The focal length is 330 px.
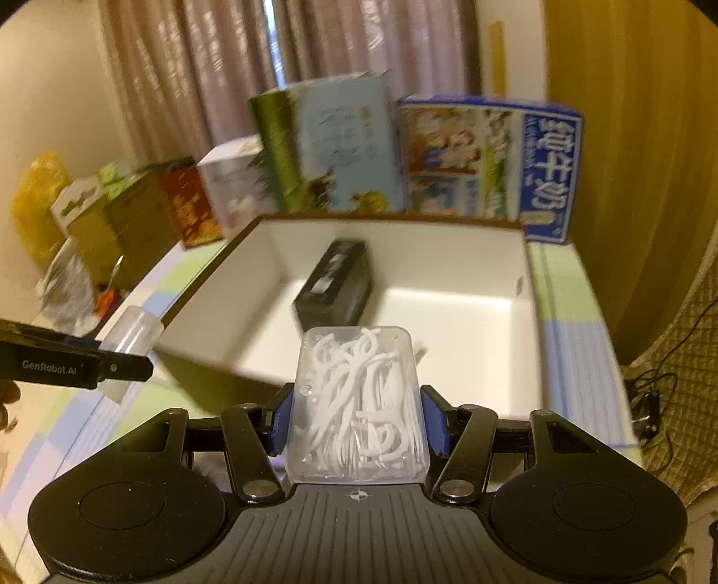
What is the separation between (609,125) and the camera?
1.327 feet

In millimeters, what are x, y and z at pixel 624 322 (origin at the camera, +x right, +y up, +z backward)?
(696, -32, -677)

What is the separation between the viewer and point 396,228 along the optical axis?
39.4cm

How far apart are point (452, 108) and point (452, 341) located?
328 mm

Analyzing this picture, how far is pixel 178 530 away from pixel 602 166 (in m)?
0.711

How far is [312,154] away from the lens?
46.7 cm

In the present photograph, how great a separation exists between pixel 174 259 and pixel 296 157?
35.2 cm

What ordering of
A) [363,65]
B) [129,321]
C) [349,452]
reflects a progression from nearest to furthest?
1. [349,452]
2. [129,321]
3. [363,65]

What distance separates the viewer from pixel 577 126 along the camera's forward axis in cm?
35.3

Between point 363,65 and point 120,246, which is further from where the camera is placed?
point 363,65

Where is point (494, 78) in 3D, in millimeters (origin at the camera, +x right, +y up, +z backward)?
(370, 631, -703)

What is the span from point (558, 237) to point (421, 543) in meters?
0.571

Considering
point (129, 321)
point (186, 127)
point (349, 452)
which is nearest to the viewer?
point (349, 452)

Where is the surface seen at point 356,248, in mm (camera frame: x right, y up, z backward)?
(-2, 76, -406)

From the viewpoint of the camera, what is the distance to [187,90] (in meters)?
1.180

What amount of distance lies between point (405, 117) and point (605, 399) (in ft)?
1.508

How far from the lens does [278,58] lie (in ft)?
3.532

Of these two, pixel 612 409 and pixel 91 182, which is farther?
pixel 91 182

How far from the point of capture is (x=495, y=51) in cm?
63.9

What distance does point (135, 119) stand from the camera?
4.467ft

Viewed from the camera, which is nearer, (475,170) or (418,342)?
(418,342)

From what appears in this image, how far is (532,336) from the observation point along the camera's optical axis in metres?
0.250

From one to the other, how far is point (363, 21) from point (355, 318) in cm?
123.5
